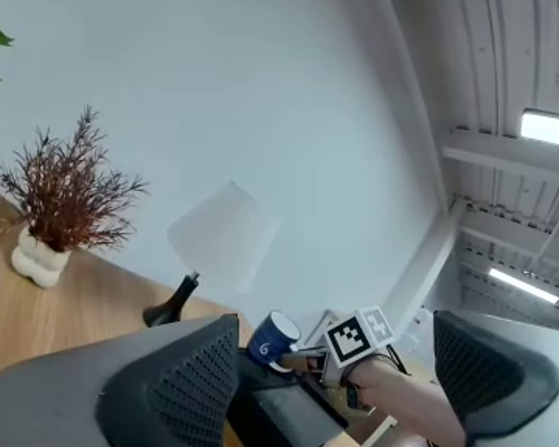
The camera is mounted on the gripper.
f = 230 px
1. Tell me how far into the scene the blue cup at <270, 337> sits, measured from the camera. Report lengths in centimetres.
46.4 centimetres.
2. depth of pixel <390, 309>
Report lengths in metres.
2.276 metres.
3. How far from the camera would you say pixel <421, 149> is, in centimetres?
184.0 centimetres.
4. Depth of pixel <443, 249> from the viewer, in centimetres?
222.1 centimetres.
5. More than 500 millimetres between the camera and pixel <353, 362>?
No.
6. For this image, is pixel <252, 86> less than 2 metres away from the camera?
Yes.
